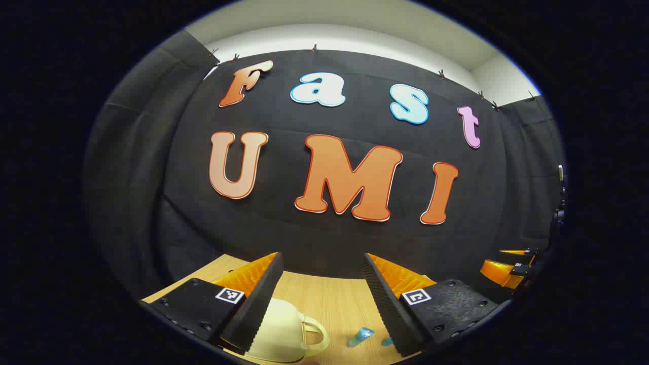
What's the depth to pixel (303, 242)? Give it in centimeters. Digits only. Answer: 68.4
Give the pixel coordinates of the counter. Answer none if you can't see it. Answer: (329, 299)
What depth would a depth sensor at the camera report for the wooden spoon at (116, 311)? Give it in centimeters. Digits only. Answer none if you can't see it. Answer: none
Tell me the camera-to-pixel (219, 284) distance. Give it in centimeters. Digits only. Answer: 7.4
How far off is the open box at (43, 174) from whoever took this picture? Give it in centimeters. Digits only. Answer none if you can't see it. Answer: none
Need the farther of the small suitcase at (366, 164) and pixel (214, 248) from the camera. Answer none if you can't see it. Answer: none
